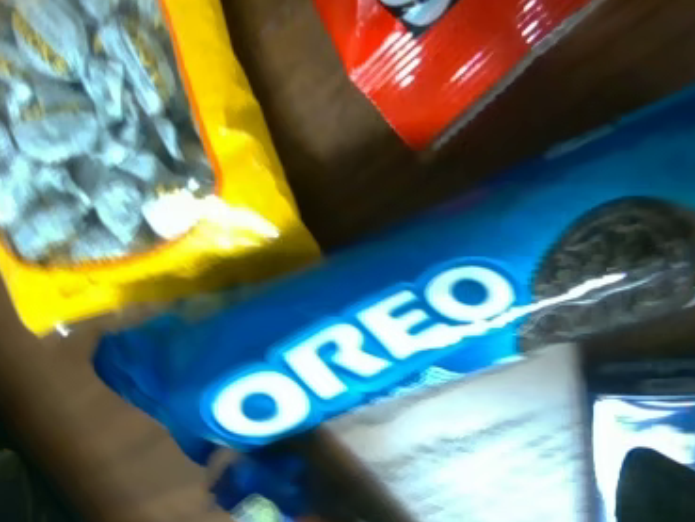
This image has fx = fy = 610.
Input: Tell me which of the spot at pixel (46, 185) and the spot at pixel (488, 330) sits nearer to the lens.
Output: the spot at pixel (488, 330)
Input: Tell me which of the spot at pixel (646, 14) and the spot at pixel (662, 268) sits nearer to the lens.
Output: the spot at pixel (662, 268)
Input: Tell me which of the spot at pixel (247, 223) and the spot at pixel (405, 317) sits nearer to the lens.
Output: the spot at pixel (405, 317)
Input: How far from the camera would you say the spot at pixel (520, 70) is? A rough figure will do. Write numbers in words.
Output: fifteen centimetres
